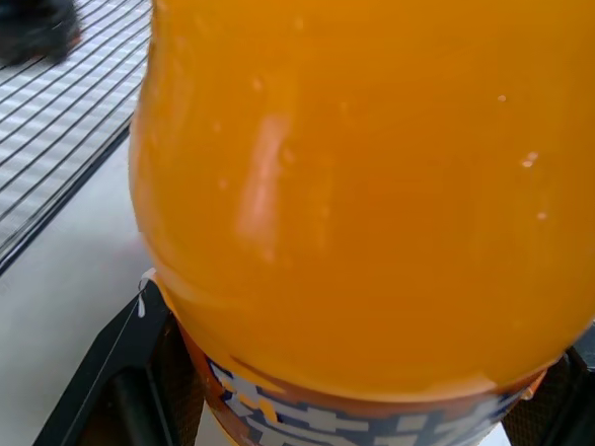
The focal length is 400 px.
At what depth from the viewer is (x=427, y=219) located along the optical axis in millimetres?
49

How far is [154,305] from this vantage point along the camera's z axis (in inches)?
2.75

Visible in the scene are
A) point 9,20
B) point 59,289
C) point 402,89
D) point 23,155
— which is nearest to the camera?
point 402,89

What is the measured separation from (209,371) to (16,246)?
154 millimetres

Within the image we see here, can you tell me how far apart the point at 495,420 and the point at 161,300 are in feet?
0.195

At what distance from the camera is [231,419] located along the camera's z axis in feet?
0.224

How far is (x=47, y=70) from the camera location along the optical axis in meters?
0.270

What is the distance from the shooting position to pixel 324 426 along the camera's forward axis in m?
0.057

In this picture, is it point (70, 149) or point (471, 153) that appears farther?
point (70, 149)

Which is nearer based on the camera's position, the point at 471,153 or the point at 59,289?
the point at 471,153

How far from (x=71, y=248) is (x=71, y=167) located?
5.8 centimetres

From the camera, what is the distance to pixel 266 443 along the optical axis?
0.066 metres

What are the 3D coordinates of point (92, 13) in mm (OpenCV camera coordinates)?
(-169, -173, 326)

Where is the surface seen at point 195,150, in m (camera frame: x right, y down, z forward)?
(-0.014, -0.010, 0.056)

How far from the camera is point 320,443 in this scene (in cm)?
6.0

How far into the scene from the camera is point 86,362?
62 mm

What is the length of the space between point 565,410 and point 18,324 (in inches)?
6.64

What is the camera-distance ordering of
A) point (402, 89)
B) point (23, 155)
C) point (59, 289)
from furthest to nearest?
point (23, 155) → point (59, 289) → point (402, 89)

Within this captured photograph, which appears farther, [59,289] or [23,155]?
[23,155]

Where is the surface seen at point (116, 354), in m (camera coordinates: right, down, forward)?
(-0.028, 0.021, 0.063)

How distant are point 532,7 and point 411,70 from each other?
16 millimetres

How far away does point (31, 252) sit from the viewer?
17.1 cm
